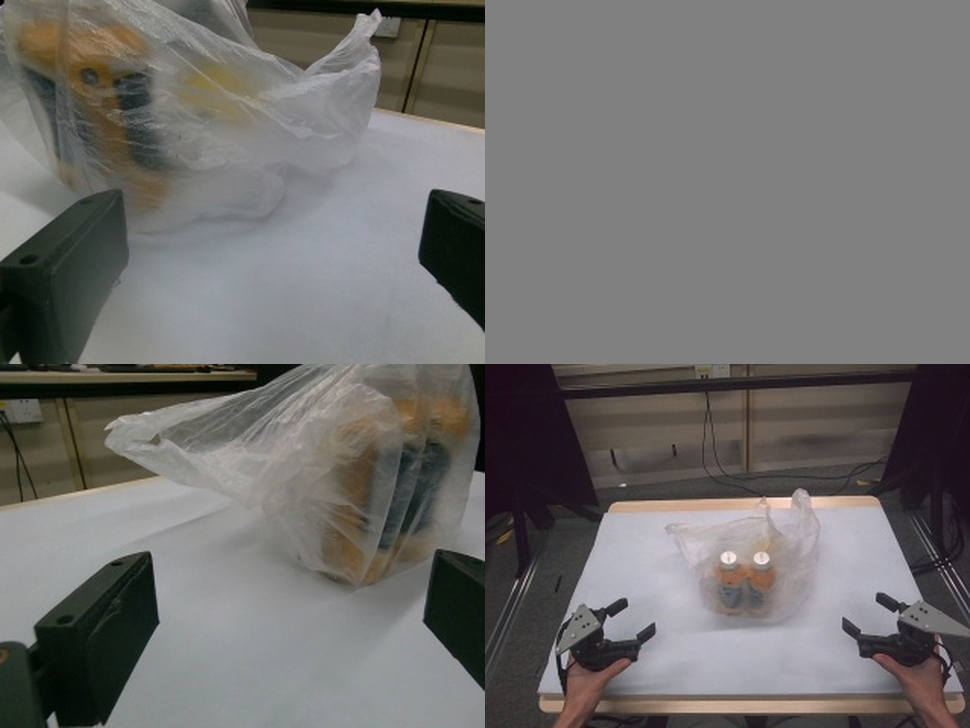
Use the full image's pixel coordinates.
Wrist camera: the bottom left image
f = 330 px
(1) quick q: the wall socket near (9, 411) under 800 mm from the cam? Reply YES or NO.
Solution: NO.
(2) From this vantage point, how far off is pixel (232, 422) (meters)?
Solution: About 0.280 m.
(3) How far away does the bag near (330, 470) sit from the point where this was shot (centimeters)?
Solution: About 20.7 cm.
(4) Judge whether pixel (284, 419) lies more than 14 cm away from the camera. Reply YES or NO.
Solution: YES.
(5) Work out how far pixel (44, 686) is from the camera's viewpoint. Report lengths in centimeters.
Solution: About 6.2 cm.
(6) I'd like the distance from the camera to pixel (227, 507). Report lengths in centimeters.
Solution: About 39.7 cm.
